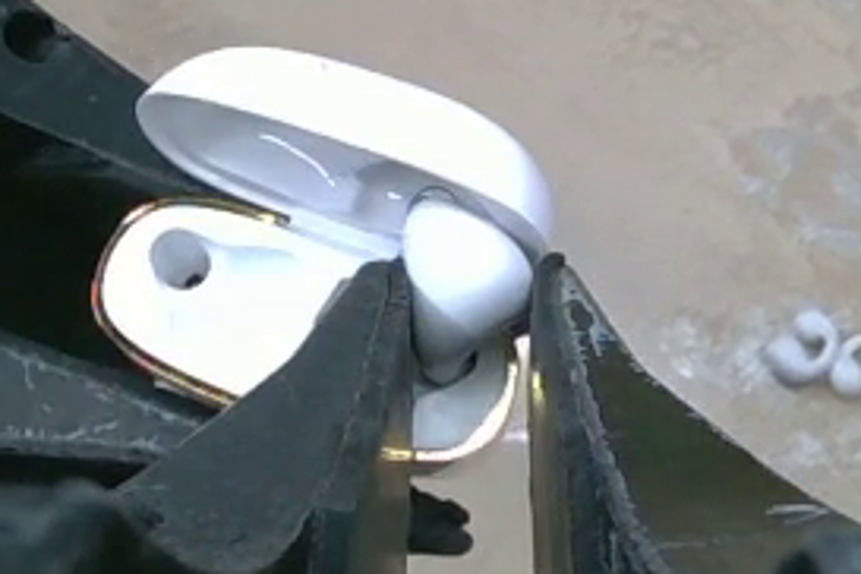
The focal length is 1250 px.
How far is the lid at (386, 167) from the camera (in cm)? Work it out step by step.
True size ≈ 4.9 cm
Endpoints: (159, 82), (549, 229)
Size in the image = √((549 - 159)² + (229 - 82)²) = 417 px
Distance from the camera = focal length · true size / size in the image = 1250 · 4.9 / 417 = 14.7 cm
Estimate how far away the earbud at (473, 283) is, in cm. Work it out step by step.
True size ≈ 1.4 cm
Endpoints: (413, 293), (532, 275)
Size in the image = √((532 - 413)² + (293 - 275)²) = 120 px
Distance from the camera = focal length · true size / size in the image = 1250 · 1.4 / 120 = 14.6 cm
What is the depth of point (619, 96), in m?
0.525
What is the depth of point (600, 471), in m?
0.084
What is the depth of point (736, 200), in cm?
48.9
